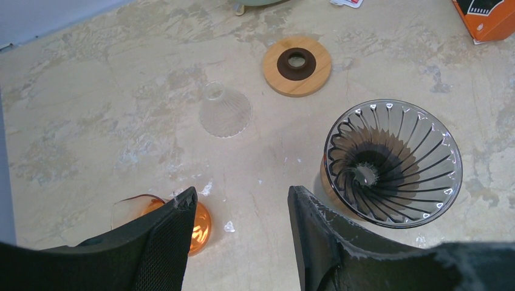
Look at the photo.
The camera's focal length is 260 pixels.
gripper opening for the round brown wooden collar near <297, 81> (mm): 118
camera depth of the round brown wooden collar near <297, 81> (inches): 17.8
